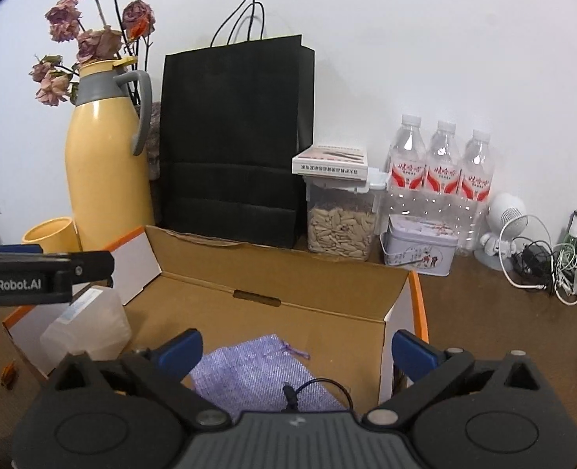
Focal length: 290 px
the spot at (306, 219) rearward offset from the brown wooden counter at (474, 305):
14.5 centimeters
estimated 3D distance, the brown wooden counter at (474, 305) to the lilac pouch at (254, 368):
30.0 centimeters
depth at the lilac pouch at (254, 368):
22.2 centimeters
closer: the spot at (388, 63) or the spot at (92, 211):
the spot at (92, 211)
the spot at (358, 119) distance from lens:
47.4 centimeters
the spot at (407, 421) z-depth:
5.1 centimeters
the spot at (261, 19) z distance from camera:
43.8 centimeters
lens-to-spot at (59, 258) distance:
11.4 centimeters
